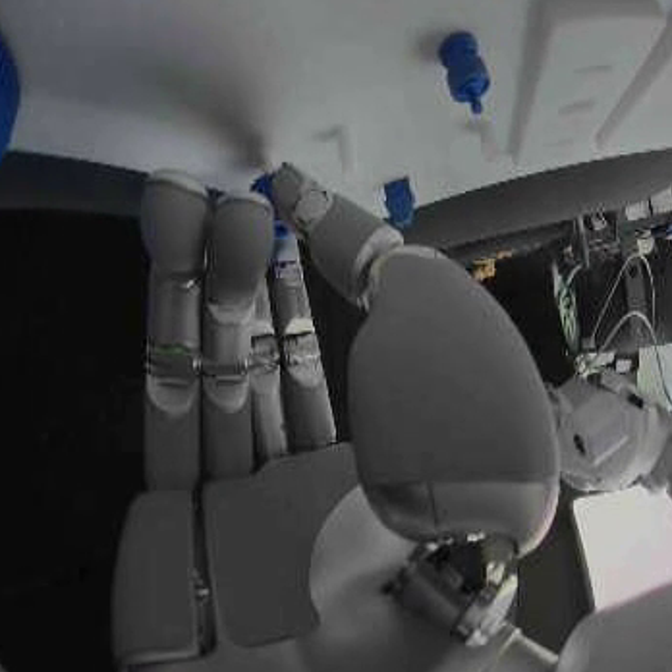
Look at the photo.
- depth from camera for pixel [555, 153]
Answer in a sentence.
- From the viewpoint of this photo, pixel [555, 153] is 4.9 inches away.
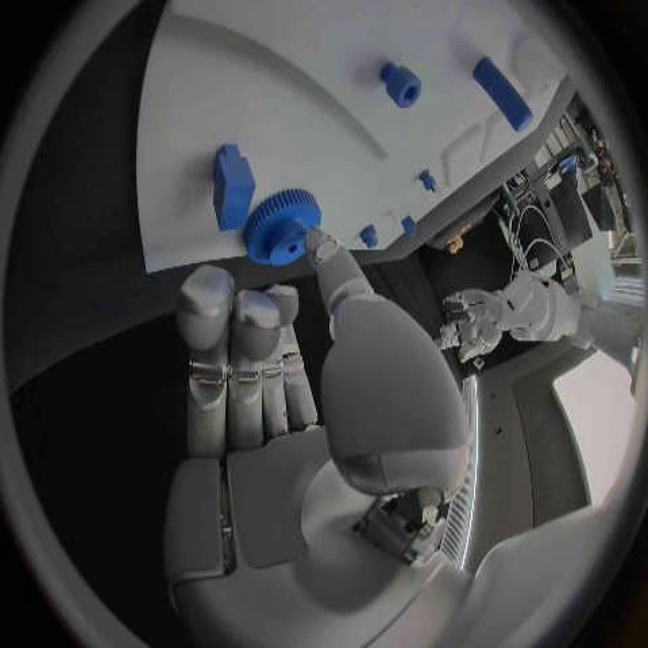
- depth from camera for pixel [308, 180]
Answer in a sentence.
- From the viewpoint of this photo, pixel [308, 180] is 4.2 inches away.
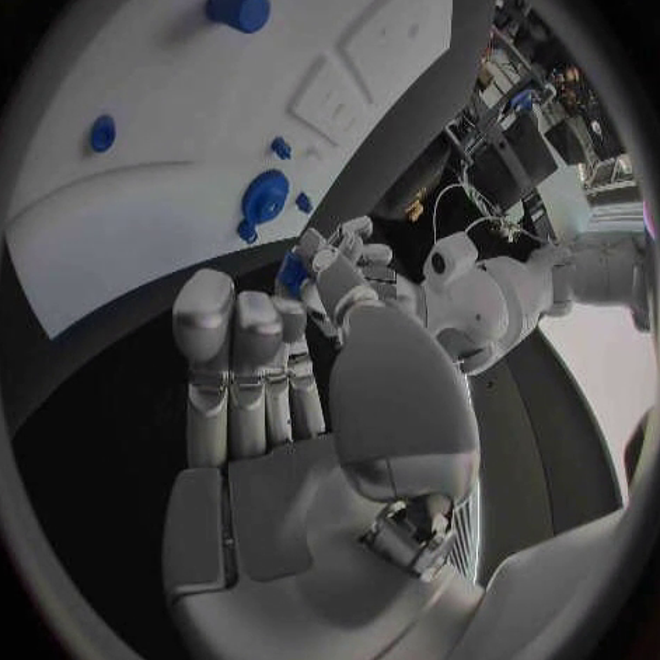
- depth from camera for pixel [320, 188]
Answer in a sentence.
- From the viewpoint of this photo, pixel [320, 188] is 10.6 inches away.
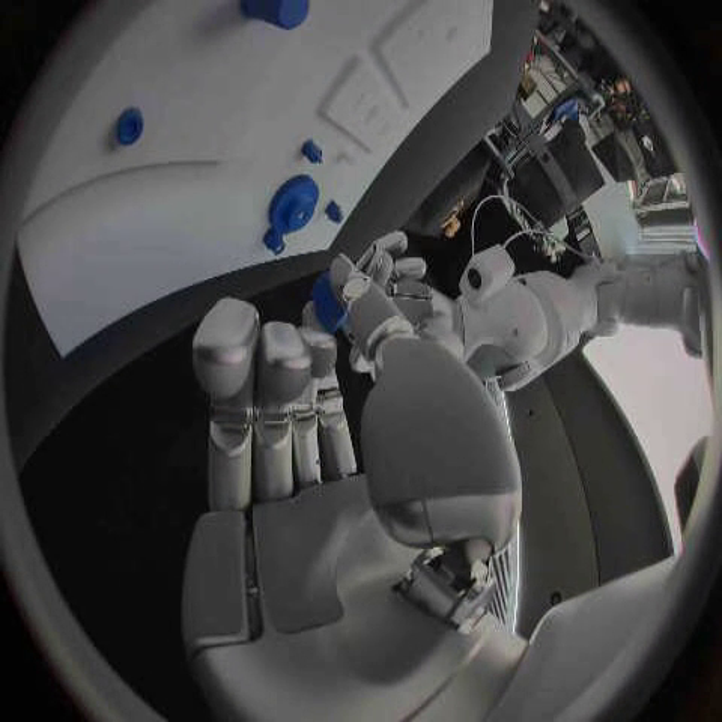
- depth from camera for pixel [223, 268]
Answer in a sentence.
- From the viewpoint of this photo, pixel [223, 268] is 7.2 inches away.
